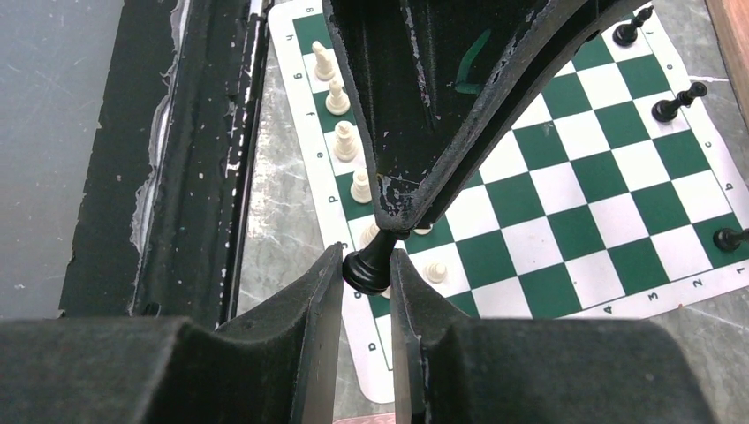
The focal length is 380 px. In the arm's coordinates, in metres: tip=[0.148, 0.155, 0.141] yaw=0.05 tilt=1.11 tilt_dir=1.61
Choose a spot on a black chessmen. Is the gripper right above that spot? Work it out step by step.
Black chessmen: pixel (729, 238)
Where the gripper would land: (366, 258)
Gap right in the image ≈ 0.272 m
Gap up in the image ≈ 0.031 m
Image right, in the arm's axes = (cos(yaw), sin(yaw)) = (cos(0.05), sin(0.05)) = (0.999, 0.050)
Image up, in the arm's axes = (-sin(yaw), cos(yaw)) = (-0.050, 0.999)
Move = gap right * image right + gap up * image up = 0.272 * (0.999, 0.050) + 0.031 * (-0.050, 0.999) = (0.270, 0.045) m
Goal = tip + move = (0.148, 0.155) + (0.270, 0.045) = (0.418, 0.200) m
Distance to move = sqrt(0.270^2 + 0.045^2) = 0.274 m
Lined up (within 0.02 m)? 0.274 >= 0.02, so no
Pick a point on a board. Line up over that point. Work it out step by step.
Board: pixel (571, 238)
Where the gripper would land: (366, 258)
Gap right in the image ≈ 0.154 m
Gap up in the image ≈ 0.032 m
Image right, in the arm's axes = (cos(yaw), sin(yaw)) = (cos(0.05), sin(0.05)) = (0.999, 0.050)
Image up, in the arm's axes = (-sin(yaw), cos(yaw)) = (-0.050, 0.999)
Move = gap right * image right + gap up * image up = 0.154 * (0.999, 0.050) + 0.032 * (-0.050, 0.999) = (0.152, 0.040) m
Goal = tip + move = (0.148, 0.155) + (0.152, 0.040) = (0.300, 0.195) m
Distance to move = sqrt(0.152^2 + 0.040^2) = 0.157 m
Already lined up (within 0.02 m)? 0.157 >= 0.02, so no
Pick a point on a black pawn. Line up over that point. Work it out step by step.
Black pawn: pixel (664, 110)
Where the gripper would land: (366, 258)
Gap right in the image ≈ 0.239 m
Gap up in the image ≈ 0.136 m
Image right, in the arm's axes = (cos(yaw), sin(yaw)) = (cos(0.05), sin(0.05)) = (0.999, 0.050)
Image up, in the arm's axes = (-sin(yaw), cos(yaw)) = (-0.050, 0.999)
Move = gap right * image right + gap up * image up = 0.239 * (0.999, 0.050) + 0.136 * (-0.050, 0.999) = (0.232, 0.148) m
Goal = tip + move = (0.148, 0.155) + (0.232, 0.148) = (0.380, 0.303) m
Distance to move = sqrt(0.232^2 + 0.148^2) = 0.275 m
Already lined up (within 0.02 m)? 0.275 >= 0.02, so no
